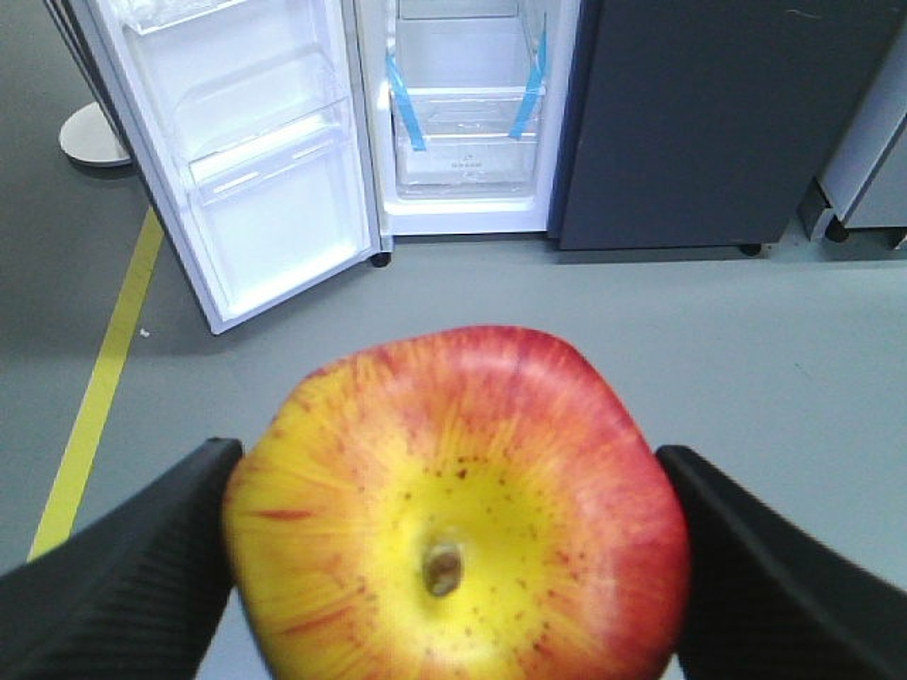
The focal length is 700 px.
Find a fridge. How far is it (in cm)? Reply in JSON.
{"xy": [301, 133], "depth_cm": 112.1}
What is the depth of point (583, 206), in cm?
139.7
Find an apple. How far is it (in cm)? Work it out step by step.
Location: (451, 509)
Edges: (224, 502), (678, 502)
Size in the image = 678 - 224 = 454 px
Actual size ≈ 6.4 cm
Distance from the camera = focal length × actual size / size in the image = 700 × 6.4 / 454 = 9.9 cm
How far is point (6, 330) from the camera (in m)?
1.420
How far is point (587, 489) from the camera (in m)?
0.097
